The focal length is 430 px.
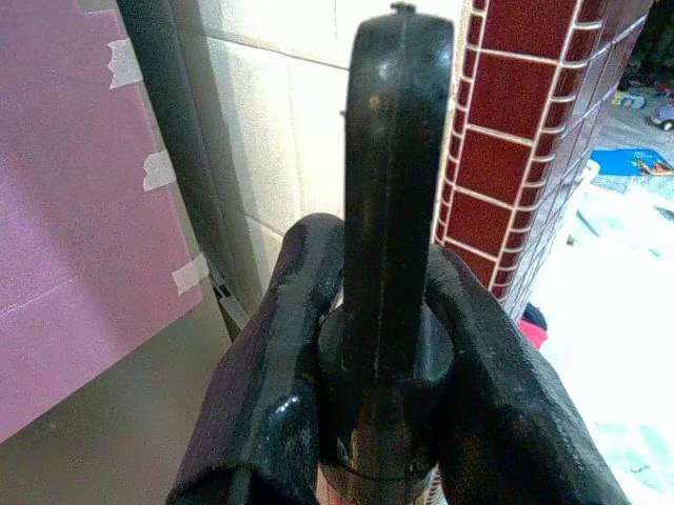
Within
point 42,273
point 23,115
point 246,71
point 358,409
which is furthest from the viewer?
point 246,71

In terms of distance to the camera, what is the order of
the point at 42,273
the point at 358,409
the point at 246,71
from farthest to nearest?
the point at 246,71
the point at 42,273
the point at 358,409

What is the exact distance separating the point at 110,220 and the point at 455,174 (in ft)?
1.008

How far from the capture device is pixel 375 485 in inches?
2.73

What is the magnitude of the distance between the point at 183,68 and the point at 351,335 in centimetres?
54.2

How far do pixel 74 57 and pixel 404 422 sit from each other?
369 mm

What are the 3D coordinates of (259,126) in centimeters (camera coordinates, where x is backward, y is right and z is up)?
(-47.1, -8.8, 14.1)

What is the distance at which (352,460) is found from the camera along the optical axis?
0.067 meters

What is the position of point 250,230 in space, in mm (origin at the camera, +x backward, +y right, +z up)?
(-622, -130, 34)

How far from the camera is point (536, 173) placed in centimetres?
28.2

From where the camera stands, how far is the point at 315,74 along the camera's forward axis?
0.374 meters

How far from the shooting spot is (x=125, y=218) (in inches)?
15.89

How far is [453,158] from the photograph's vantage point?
320 millimetres

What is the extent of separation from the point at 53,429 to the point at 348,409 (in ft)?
1.693

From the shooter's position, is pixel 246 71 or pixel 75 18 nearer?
pixel 75 18

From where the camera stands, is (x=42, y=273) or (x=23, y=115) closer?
(x=23, y=115)

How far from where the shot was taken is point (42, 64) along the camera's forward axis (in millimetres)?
303

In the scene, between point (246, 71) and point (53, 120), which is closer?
point (53, 120)

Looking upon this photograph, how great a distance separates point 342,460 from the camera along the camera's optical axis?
68mm

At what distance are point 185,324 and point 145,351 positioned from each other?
2.19 inches

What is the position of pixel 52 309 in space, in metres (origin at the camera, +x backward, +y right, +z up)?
(-0.385, -0.259, -0.049)

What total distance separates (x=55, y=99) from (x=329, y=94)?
211 mm

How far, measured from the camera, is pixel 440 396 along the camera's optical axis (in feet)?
0.200
